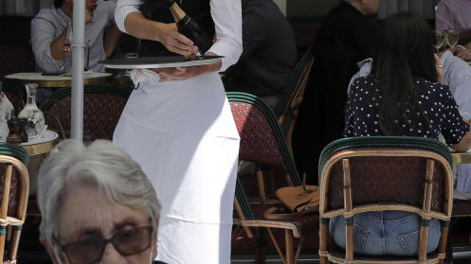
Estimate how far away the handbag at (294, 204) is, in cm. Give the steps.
Opposite edges: (263, 211), (319, 203)
Actual size ≈ 26.0 cm
Size in the image = √((319 - 263)² + (211 - 203)²) = 57 px
Focal length ≈ 1040 px
Distance = focal length · actual size / size in the image = 1040 · 26.0 / 57 = 474.4 cm
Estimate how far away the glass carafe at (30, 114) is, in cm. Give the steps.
Opposite edges: (25, 84), (37, 136)
Actual size ≈ 25.0 cm
Size in the image = √((37 - 25)² + (136 - 84)²) = 53 px
Distance = focal length · actual size / size in the image = 1040 · 25.0 / 53 = 490.6 cm
